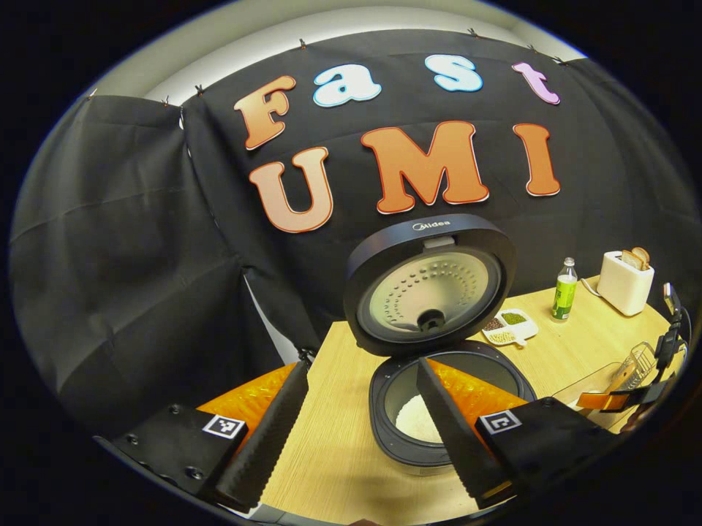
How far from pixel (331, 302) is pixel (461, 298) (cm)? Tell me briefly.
About 73.2 cm.

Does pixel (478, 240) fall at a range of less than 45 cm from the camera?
Yes

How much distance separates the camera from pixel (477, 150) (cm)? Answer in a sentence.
The depth is 57.9 cm.

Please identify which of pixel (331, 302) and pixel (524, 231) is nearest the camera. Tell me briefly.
Looks like pixel (524, 231).

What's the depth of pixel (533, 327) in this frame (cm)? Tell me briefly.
49.8 cm from the camera.

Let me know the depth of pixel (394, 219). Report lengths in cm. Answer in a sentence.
Pixel (394, 219) sits about 74.3 cm away.

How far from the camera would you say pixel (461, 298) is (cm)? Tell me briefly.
Somewhere near 31.1 cm.

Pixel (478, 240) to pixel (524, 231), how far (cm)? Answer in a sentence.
That's roughly 61.4 cm.

